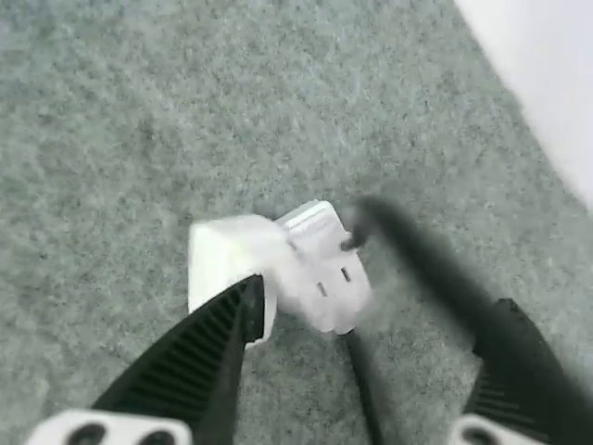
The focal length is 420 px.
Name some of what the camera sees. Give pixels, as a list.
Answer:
- socket block (310, 264)
- black cord (417, 255)

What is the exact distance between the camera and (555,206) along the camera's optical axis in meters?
0.261

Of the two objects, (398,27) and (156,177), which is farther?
(398,27)

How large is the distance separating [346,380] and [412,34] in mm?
178

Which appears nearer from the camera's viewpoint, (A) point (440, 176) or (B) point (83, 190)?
(B) point (83, 190)

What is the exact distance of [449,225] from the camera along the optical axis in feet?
0.740

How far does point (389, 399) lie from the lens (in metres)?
0.204

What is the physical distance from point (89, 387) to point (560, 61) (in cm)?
26.0

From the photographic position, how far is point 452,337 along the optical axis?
22.2 cm

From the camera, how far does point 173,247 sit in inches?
6.55

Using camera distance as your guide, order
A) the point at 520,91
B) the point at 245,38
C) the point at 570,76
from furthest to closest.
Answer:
the point at 520,91 → the point at 570,76 → the point at 245,38

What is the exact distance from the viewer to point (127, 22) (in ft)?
0.537

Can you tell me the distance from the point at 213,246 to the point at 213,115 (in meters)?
0.060

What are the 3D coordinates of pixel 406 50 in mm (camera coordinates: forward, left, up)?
(219, -53, 90)

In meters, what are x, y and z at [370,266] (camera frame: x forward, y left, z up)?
(0.203, -0.032, -0.021)

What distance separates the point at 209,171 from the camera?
0.570 ft

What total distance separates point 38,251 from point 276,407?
0.367ft

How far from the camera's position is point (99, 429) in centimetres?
7.1
